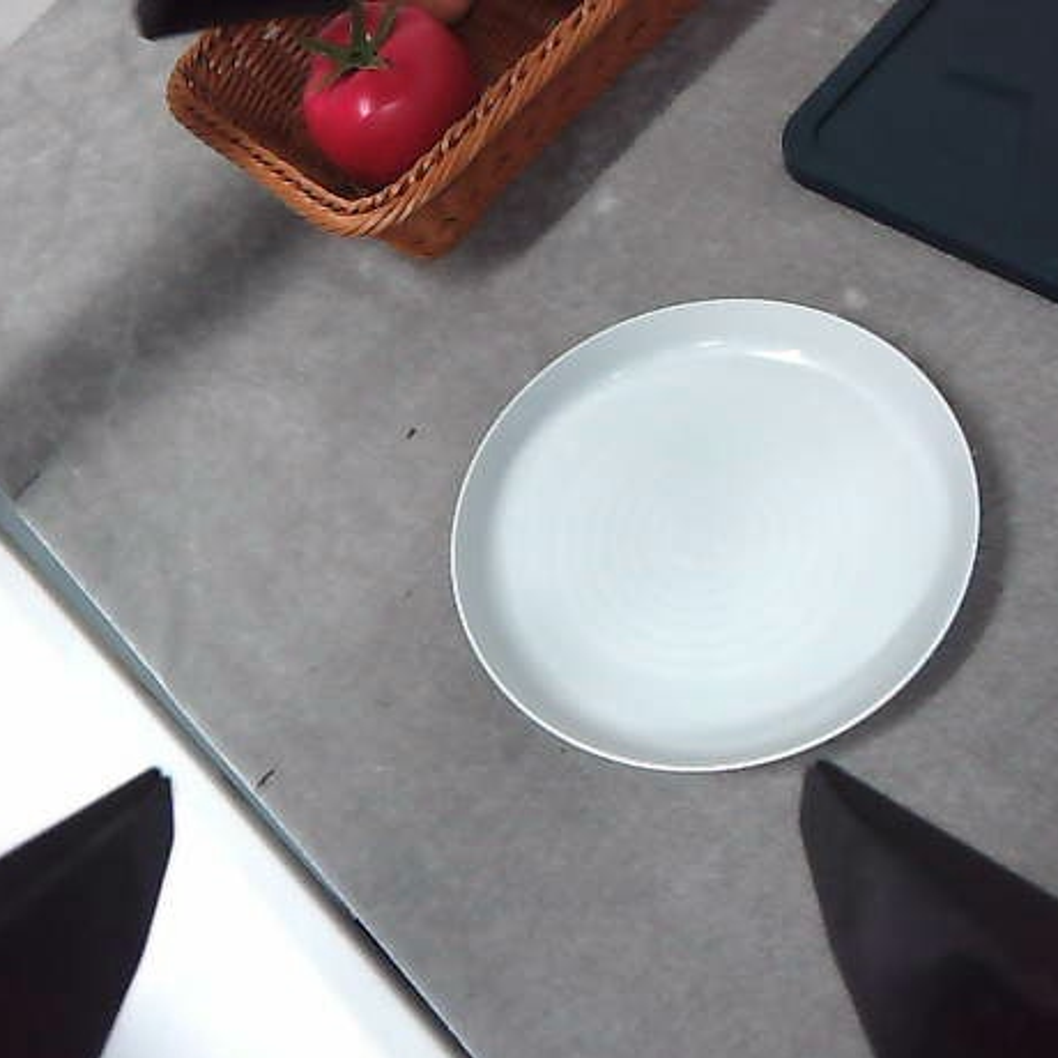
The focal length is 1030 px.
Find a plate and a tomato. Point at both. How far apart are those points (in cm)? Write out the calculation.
Plate: at (716, 530), depth ≈ 38.1 cm
Tomato: at (389, 95), depth ≈ 44.9 cm
Difference across the image ≈ 22.7 cm
Depth difference = 44.9 - 38.1 = 6.8 cm
Total distance = √(difference across the image² + depth difference²) = √(22.7² + 6.8²) = 23.7 cm
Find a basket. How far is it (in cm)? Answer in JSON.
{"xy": [426, 187], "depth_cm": 42.7}
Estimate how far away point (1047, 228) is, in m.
0.38
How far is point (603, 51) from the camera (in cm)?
47.0
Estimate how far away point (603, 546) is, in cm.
39.4
